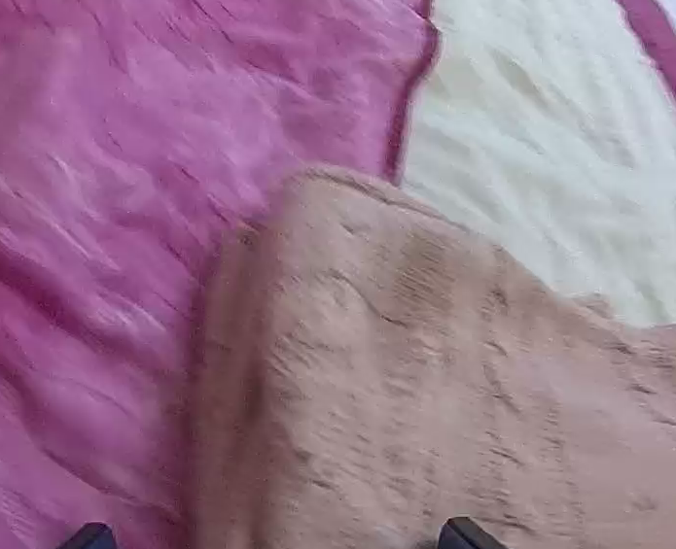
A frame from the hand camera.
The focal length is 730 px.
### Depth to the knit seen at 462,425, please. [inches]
Its depth is about 7.2 inches.

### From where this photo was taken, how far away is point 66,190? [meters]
It's roughly 0.194 meters from the lens.

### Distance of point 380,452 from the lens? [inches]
It's 6.4 inches away.

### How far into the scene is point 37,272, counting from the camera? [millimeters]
Around 175 millimeters.

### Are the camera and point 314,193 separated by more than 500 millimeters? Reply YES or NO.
NO

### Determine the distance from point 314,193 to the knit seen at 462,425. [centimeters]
Roughly 7.8 centimeters in a straight line.

